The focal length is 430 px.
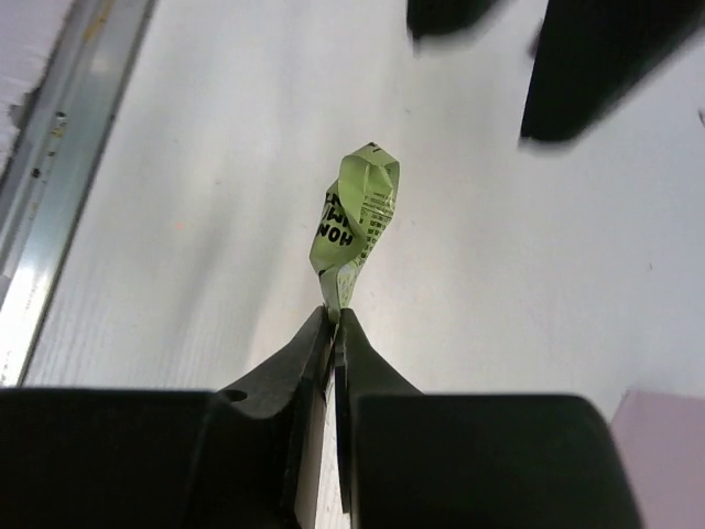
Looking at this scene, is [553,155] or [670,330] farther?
[670,330]

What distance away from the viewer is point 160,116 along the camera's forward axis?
0.285 metres

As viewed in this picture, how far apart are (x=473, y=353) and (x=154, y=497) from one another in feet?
1.149

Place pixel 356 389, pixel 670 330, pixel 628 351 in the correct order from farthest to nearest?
pixel 670 330 → pixel 628 351 → pixel 356 389

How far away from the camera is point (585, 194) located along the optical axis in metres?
0.452

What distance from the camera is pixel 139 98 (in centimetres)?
28.1

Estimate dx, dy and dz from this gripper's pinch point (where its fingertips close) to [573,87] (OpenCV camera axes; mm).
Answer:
(70, -69, -26)

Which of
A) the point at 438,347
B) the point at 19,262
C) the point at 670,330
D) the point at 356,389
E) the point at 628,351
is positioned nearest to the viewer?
the point at 356,389

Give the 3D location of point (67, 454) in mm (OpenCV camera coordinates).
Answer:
(-21, 13, 31)

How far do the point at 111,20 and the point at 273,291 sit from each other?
0.214m

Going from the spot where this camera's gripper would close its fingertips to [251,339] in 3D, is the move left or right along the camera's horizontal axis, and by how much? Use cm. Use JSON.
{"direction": "left", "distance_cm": 6.0}

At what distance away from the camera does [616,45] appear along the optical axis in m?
0.116

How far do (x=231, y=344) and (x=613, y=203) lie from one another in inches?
16.85

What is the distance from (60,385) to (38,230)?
0.298 ft

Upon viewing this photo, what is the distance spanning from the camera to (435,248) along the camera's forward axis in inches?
14.12

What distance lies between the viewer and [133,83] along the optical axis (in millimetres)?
281

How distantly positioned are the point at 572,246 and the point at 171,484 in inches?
18.26

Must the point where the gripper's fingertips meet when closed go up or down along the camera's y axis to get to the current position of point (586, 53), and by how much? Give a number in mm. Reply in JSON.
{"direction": "up", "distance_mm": 78}

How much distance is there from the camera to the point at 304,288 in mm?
306

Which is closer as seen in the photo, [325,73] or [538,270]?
[325,73]

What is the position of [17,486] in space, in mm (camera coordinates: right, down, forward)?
(-23, 15, 30)

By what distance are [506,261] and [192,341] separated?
0.272 meters

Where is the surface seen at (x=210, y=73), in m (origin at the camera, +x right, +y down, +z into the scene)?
(-0.101, -0.141, 0.304)

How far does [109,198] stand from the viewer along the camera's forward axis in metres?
0.264

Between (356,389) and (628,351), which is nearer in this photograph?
(356,389)

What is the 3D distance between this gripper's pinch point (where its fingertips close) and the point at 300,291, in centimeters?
15.8

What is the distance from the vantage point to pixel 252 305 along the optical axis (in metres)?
0.289
